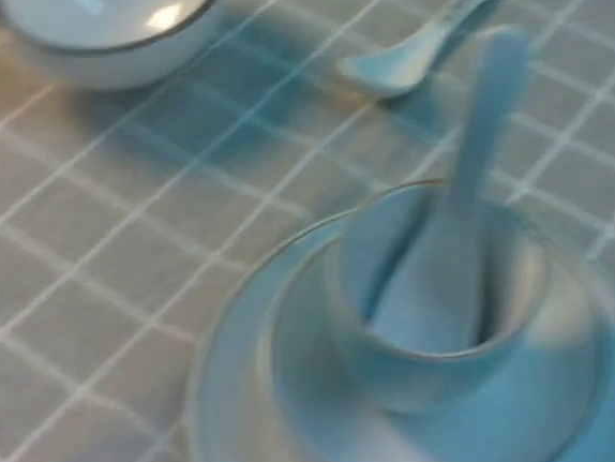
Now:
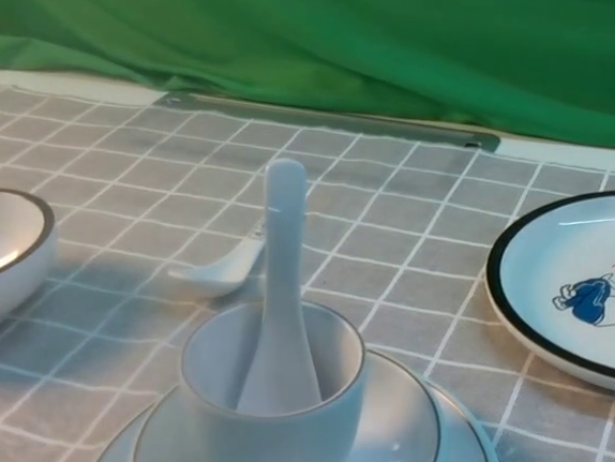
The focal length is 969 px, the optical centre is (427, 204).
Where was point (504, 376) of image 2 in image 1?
out of view
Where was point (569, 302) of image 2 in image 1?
out of view
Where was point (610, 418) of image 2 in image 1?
out of view
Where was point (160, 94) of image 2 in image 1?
out of view
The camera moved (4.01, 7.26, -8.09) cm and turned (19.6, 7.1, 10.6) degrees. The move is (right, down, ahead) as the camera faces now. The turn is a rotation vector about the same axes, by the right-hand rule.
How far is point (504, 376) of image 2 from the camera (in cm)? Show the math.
Match in image 1: out of view, so can't triangulate
Estimated depth ≈ 49.9 cm
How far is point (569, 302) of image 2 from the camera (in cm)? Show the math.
Match in image 1: out of view, so can't triangulate
Estimated depth ≈ 54.0 cm
